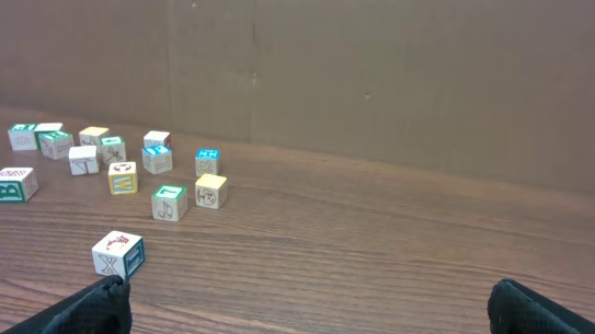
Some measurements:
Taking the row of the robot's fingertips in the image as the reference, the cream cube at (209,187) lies above it.
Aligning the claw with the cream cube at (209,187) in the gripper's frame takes 0.137 meters left and 0.133 meters down.
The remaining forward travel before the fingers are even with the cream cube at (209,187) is 0.312 meters.
